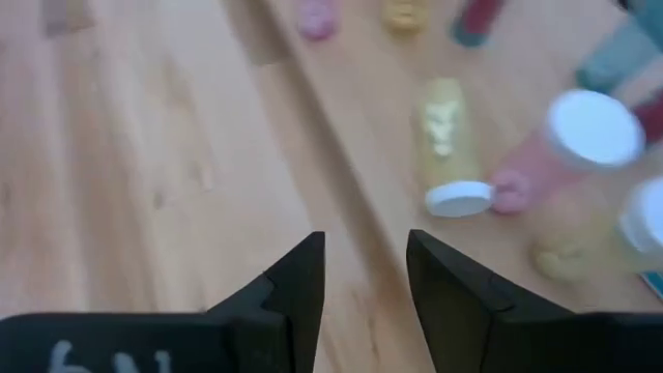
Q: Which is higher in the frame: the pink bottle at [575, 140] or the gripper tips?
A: The pink bottle at [575, 140] is higher in the frame.
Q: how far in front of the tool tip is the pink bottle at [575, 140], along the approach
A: Looking down the gripper's axis, the fingertips are behind the pink bottle at [575, 140] by 0.3 inches.
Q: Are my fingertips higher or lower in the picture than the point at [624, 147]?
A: In the picture, the fingertips appear lower than the point at [624, 147].
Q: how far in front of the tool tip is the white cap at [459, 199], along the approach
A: Looking down the gripper's axis, the fingertips are behind the white cap at [459, 199] by 1.5 inches.
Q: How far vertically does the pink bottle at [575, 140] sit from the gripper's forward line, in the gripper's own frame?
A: In the wrist view, the vertical jog that puts the tool tip in line with the pink bottle at [575, 140] is 1.3 inches up.
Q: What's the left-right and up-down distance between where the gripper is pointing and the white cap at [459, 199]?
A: Along its own axes, the gripper should go toward the white cap at [459, 199] by 1.6 inches to the right and 0.0 inches up.
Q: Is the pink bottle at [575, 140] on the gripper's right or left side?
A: In this image, the pink bottle at [575, 140] sits on the gripper's right.
